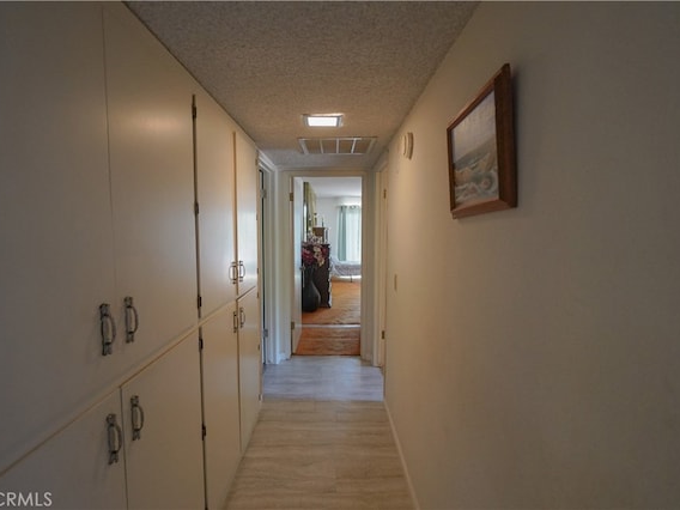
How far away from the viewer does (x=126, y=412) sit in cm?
98

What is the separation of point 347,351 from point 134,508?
3.24 meters

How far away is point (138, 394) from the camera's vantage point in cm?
104

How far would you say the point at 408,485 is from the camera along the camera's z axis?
198cm

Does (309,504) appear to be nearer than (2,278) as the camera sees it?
No

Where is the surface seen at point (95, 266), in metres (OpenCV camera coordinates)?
(-0.64, 0.03, 0.84)

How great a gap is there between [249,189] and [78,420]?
1.92 meters

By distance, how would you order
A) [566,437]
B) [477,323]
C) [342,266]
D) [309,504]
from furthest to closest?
[342,266]
[309,504]
[477,323]
[566,437]

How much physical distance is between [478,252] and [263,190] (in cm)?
294

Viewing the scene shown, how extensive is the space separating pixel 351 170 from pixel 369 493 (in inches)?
118

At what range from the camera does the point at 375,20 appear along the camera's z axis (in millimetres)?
1117

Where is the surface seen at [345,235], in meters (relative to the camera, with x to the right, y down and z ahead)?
(0.16, -0.64, 10.62)

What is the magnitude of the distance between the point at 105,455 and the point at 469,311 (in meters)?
1.18

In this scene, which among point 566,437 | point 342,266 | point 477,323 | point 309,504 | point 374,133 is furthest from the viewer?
point 342,266

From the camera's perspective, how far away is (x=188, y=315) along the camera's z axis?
140 centimetres

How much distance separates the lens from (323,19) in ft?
3.63

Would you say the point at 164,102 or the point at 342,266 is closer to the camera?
the point at 164,102

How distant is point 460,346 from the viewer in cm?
122

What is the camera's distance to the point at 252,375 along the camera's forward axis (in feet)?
8.21

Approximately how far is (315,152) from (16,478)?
2.88 m

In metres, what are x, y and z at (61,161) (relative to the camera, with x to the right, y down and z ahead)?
(-0.64, -0.22, 0.73)

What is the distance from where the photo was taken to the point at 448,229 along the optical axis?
4.37 ft

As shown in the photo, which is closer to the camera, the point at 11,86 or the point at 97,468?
the point at 11,86
